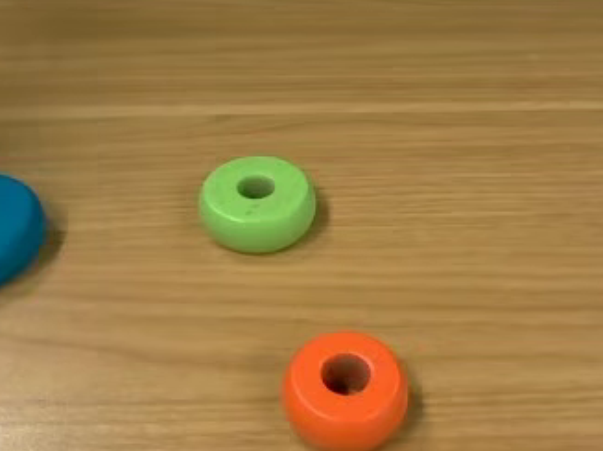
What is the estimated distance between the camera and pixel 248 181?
13.11 inches

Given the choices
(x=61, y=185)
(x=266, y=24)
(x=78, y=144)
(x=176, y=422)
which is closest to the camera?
(x=176, y=422)

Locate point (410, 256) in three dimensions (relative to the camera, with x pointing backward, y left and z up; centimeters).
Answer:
(-32.1, -4.9, -1.4)

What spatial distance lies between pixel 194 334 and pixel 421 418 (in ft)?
0.307

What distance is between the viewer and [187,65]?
1.474ft

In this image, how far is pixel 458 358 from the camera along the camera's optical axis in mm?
280

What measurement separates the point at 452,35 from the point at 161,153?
0.223 metres

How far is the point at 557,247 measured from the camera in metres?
0.324

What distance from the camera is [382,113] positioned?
40.7cm

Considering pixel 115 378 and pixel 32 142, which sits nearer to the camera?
pixel 115 378

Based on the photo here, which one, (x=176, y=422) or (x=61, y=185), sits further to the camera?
(x=61, y=185)

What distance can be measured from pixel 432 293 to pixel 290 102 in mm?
163

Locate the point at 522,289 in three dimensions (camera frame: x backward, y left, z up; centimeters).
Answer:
(-30.5, -9.4, -2.7)

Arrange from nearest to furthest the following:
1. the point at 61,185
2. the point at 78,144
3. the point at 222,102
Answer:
the point at 61,185, the point at 78,144, the point at 222,102

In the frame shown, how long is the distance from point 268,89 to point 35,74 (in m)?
0.146

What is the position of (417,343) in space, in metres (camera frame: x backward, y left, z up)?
(-0.286, -0.046, -0.046)

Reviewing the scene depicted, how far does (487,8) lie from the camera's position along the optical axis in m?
0.509

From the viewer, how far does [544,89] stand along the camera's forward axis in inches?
16.77

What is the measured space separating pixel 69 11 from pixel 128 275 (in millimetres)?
277

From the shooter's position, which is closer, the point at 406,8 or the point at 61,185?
the point at 61,185

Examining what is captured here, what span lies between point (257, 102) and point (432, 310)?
179 millimetres

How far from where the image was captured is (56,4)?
0.516 metres

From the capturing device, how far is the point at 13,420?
0.262 metres
